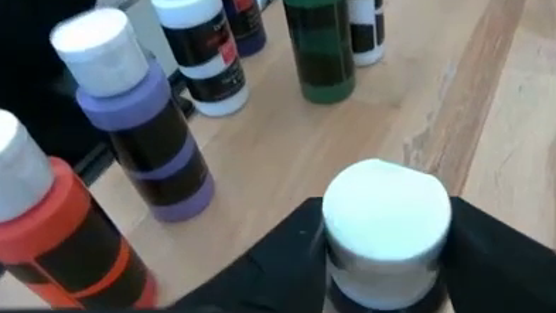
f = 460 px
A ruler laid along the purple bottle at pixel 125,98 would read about 10.0 cm.
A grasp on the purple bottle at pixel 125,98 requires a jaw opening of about 2.8 cm.
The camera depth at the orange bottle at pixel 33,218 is 13.4 cm.
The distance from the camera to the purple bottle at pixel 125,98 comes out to 16.9 cm.
